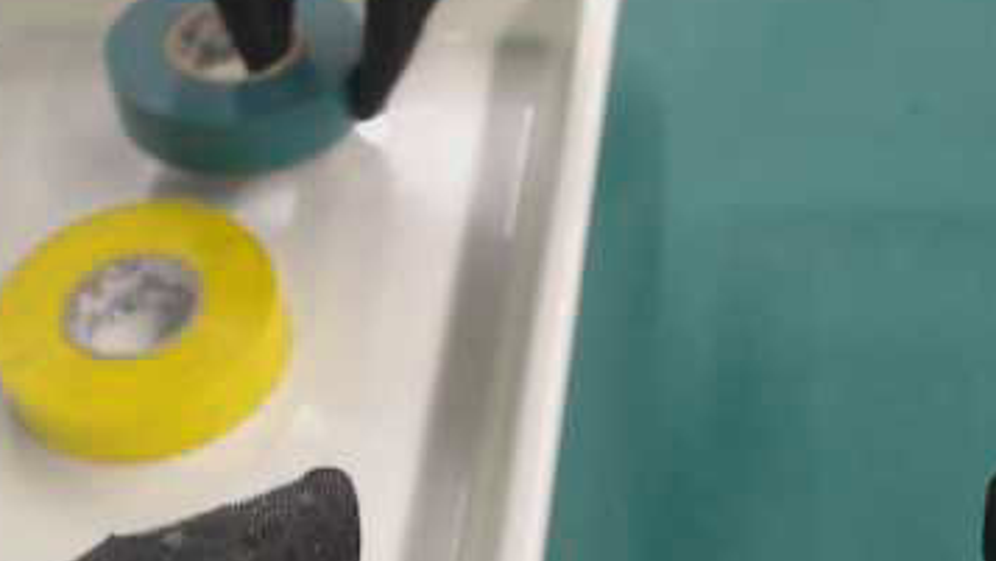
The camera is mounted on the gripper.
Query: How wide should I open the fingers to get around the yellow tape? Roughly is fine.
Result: The yellow tape is roughly 7 centimeters across.
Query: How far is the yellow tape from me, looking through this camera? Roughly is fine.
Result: The distance between the lens and the yellow tape is 47 centimeters.
